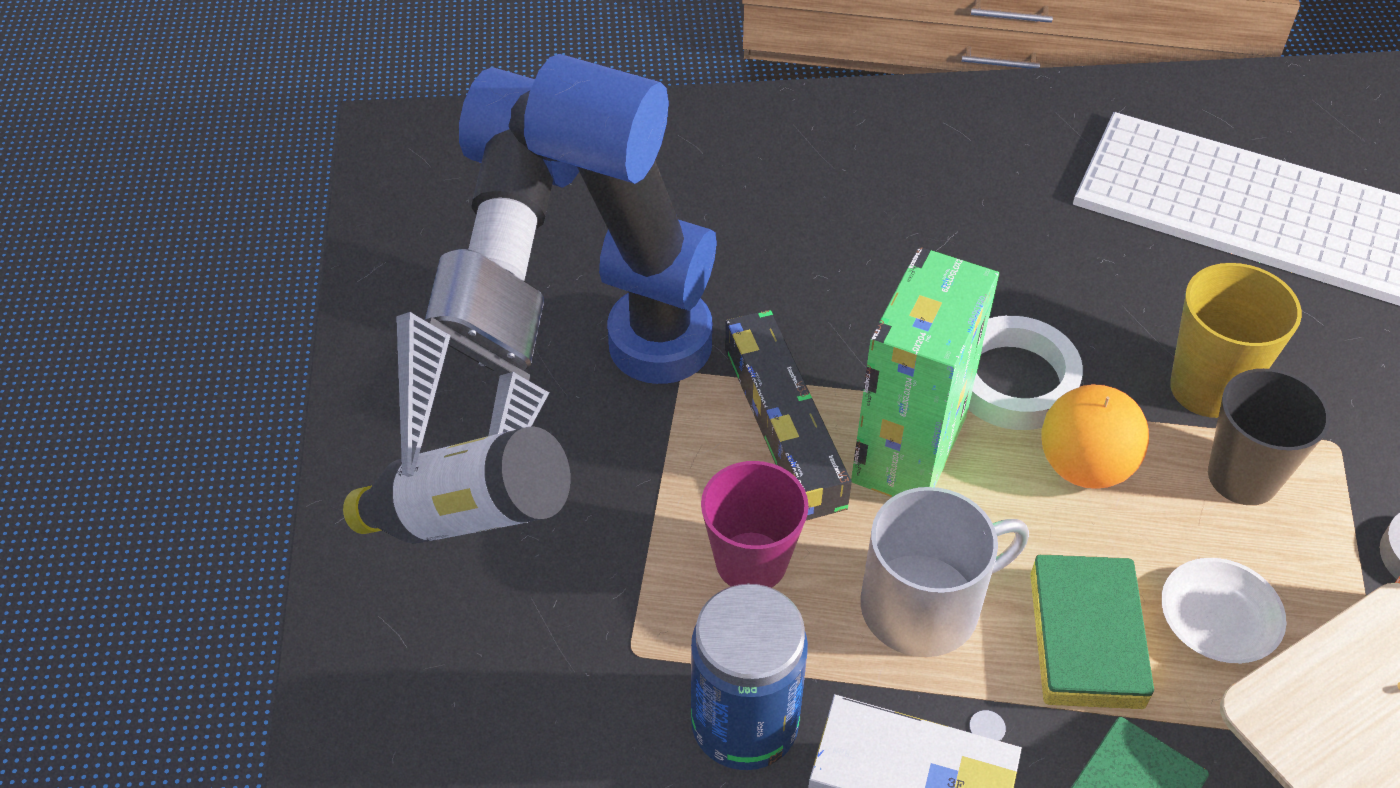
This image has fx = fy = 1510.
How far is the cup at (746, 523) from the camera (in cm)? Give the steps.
Physical size ≈ 7.2 cm
Opposite edges: (704, 521), (802, 526)
Size in the image = sqrt((802 - 704)^2 + (526 - 521)^2) = 98 px
Distance = focal length * physical size / size in the image = 1510 * 7.2 / 98 = 110.9 cm
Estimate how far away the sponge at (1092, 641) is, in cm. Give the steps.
Physical size ≈ 11.3 cm
Opposite edges: (1084, 556), (1099, 706)
Size in the image = sqrt((1099 - 1084)^2 + (706 - 556)^2) = 151 px
Distance = focal length * physical size / size in the image = 1510 * 11.3 / 151 = 113.0 cm
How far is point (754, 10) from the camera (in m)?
2.545
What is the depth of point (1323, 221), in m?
1.350
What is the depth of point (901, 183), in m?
1.404
